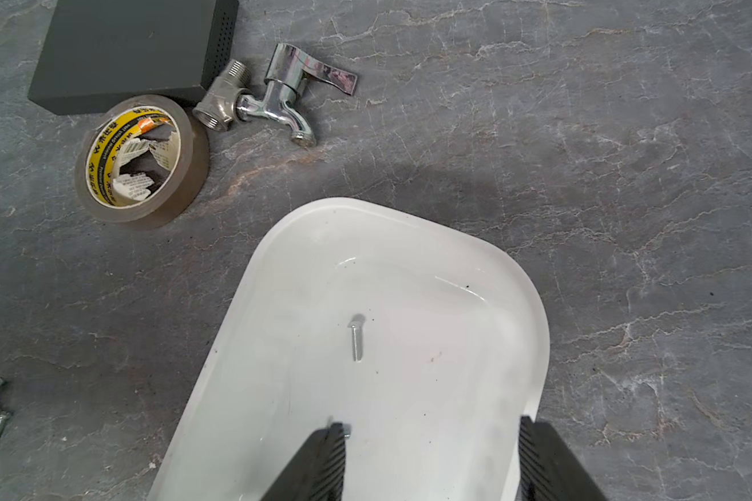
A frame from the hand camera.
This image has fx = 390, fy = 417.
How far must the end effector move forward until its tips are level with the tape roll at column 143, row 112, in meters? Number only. 0.256
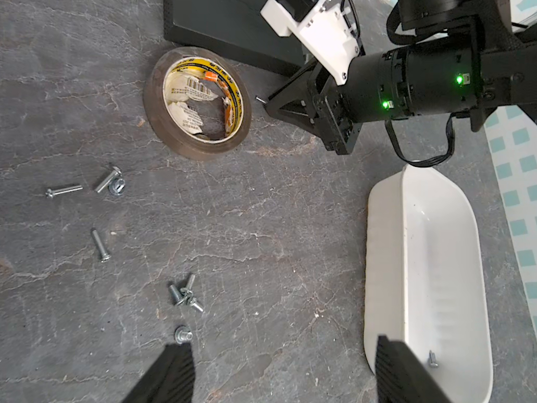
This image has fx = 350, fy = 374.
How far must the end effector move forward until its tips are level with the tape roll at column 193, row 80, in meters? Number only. 0.271
